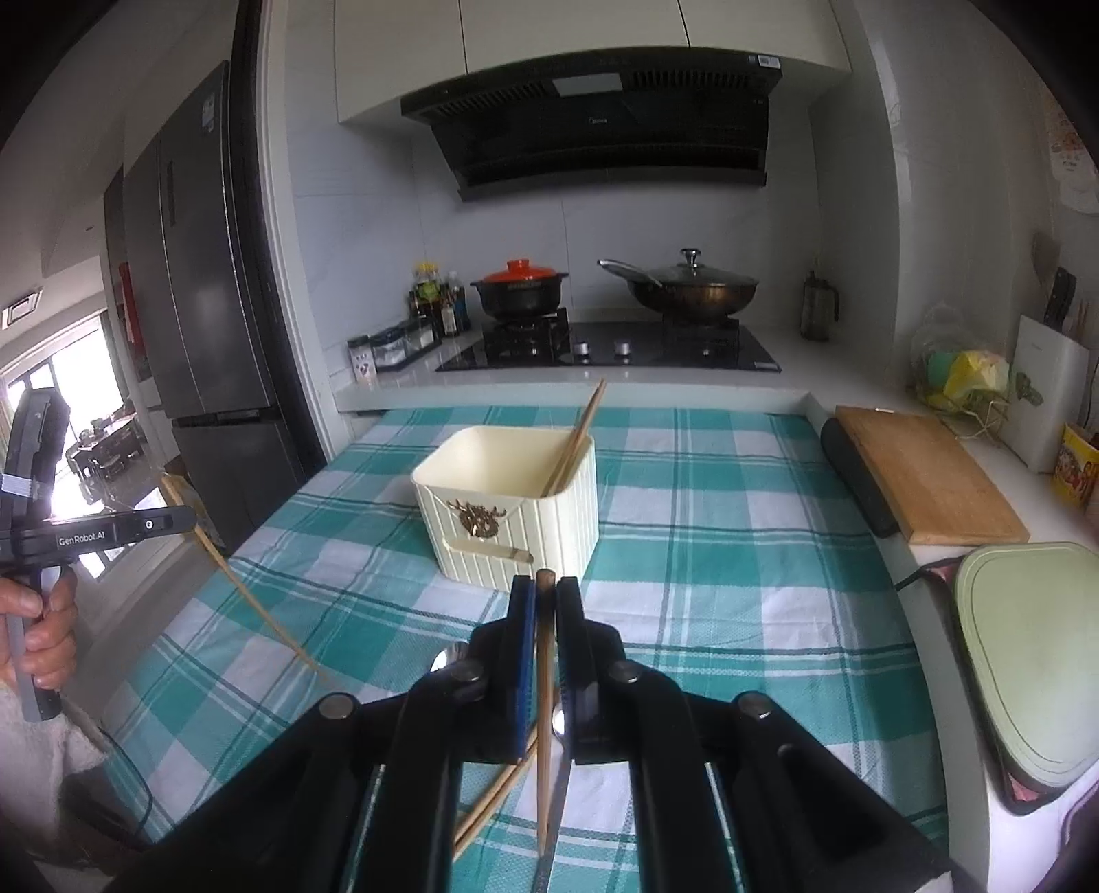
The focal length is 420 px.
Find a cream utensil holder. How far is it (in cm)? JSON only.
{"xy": [490, 522], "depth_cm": 37.3}
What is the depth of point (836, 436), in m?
0.507
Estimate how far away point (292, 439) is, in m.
0.967
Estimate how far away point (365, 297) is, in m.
1.003
